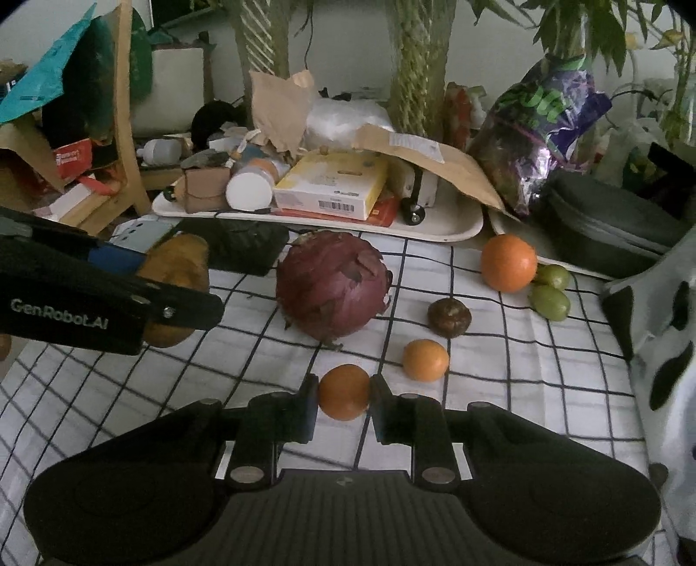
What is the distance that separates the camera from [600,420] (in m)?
0.173

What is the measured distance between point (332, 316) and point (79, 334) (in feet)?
0.483

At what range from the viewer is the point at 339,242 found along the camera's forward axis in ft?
0.688

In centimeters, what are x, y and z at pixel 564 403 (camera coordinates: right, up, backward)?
(15.9, -7.2, -18.8)

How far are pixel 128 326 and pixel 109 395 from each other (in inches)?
6.87

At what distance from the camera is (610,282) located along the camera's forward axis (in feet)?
0.823

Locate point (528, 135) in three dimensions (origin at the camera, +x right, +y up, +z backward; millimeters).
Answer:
(199, 180, -275)

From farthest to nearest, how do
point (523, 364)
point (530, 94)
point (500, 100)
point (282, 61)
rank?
1. point (282, 61)
2. point (500, 100)
3. point (530, 94)
4. point (523, 364)

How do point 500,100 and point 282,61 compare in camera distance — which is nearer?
point 500,100

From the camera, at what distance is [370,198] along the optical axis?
0.335 metres

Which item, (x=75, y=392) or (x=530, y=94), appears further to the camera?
(x=530, y=94)

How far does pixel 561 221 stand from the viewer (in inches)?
10.37

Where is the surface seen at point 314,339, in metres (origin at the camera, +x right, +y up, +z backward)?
(-0.020, -0.025, -0.226)

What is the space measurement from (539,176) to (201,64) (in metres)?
0.929

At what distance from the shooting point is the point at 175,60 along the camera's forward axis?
0.634m

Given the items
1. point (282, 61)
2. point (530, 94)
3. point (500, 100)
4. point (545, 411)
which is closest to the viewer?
point (545, 411)

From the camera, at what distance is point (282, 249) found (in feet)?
1.043

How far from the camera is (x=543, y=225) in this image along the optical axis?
0.986ft

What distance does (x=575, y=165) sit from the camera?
1.118ft

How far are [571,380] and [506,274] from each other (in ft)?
0.340

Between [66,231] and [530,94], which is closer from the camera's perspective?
[66,231]

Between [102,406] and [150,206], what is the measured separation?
74.6cm

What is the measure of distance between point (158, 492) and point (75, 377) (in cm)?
26.8
